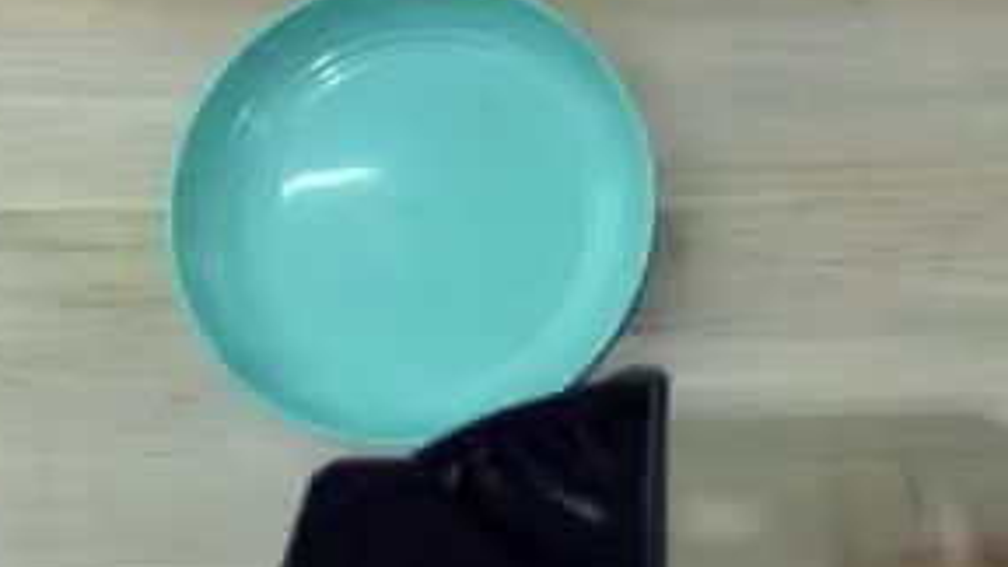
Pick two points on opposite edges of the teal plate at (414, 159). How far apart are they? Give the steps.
True span ≈ 17.7 cm
Edges: (178, 288), (638, 119)
Apparent span = √((638 - 178)² + (288 - 119)²) = 490 px
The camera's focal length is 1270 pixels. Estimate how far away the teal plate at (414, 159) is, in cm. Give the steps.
Depth = focal length · true span / apparent span = 1270 · 17.7 / 490 = 45.9 cm
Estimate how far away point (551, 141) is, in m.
0.482
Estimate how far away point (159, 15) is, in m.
0.503
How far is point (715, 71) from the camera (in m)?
0.492
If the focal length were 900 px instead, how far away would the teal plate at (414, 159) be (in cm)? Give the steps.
Depth = focal length · true span / apparent span = 900 · 17.7 / 490 = 32.5 cm
